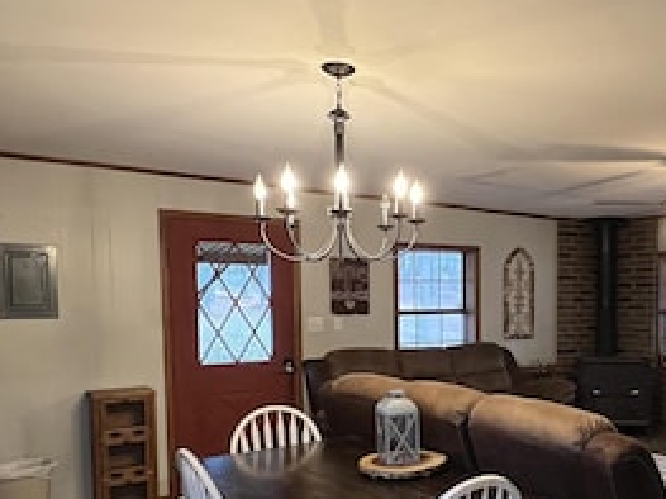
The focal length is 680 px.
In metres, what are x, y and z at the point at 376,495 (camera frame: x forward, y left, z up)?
(2.45, -0.16, -0.92)

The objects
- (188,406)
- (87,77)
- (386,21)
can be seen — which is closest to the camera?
(386,21)

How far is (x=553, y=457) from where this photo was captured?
2.29 m

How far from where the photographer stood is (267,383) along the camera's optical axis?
5.35 metres

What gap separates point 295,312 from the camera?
18.1ft

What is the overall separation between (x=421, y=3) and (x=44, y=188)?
3.33 metres

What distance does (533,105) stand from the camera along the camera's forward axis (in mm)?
3098

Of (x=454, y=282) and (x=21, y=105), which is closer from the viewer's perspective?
(x=21, y=105)

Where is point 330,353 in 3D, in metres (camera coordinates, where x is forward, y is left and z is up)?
(5.50, -0.01, -0.86)

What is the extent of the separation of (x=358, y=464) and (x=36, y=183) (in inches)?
116

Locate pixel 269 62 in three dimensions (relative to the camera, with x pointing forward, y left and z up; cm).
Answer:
(274, 20, 66)

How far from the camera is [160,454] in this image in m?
4.93

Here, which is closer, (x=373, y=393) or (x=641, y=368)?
(x=373, y=393)

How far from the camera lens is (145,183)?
5081mm

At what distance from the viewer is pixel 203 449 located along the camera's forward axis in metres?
5.08

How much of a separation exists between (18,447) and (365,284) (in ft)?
8.94

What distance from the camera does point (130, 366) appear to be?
4912mm

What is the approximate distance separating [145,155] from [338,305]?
6.22 ft

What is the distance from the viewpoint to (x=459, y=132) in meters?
3.68

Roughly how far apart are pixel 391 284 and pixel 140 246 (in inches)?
81.4

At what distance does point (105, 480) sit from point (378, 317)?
2464 mm

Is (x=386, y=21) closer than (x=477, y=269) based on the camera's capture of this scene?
Yes

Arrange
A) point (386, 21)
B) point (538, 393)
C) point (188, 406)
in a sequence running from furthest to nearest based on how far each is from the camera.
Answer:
1. point (538, 393)
2. point (188, 406)
3. point (386, 21)
